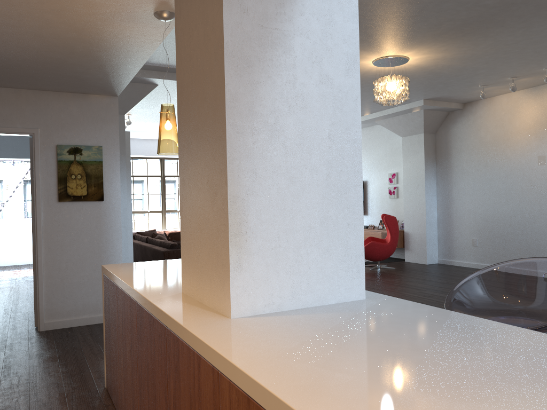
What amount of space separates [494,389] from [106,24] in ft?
10.3

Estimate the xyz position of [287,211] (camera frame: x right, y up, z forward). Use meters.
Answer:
(0.05, -0.02, 1.79)

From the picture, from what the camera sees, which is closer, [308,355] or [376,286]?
[308,355]

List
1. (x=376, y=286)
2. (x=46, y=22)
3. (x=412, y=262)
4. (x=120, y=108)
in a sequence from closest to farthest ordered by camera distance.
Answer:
1. (x=46, y=22)
2. (x=120, y=108)
3. (x=376, y=286)
4. (x=412, y=262)

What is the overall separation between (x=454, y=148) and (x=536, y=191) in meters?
1.80

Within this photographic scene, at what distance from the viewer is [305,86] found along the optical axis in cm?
183

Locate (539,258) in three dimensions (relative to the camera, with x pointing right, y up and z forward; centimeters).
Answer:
(110, -22, 196)

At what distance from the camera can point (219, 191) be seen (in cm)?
175

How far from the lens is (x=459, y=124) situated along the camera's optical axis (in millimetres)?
8771

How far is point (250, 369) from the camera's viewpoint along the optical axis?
1166 mm

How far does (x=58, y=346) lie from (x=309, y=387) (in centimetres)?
398

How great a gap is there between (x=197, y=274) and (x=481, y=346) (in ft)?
3.73

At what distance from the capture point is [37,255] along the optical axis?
16.1ft

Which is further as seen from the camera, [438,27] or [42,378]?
[438,27]

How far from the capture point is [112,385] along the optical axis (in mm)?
3027

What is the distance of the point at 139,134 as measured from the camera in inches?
449

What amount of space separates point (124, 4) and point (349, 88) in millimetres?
1713

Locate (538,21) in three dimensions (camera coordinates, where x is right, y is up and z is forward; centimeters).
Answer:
(262, 181, 467)

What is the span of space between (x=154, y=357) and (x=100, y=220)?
353cm

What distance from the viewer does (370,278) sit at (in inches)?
301

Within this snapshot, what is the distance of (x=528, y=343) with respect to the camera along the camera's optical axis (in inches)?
51.9

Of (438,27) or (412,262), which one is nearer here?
(438,27)

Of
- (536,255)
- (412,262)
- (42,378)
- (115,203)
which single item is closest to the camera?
(42,378)
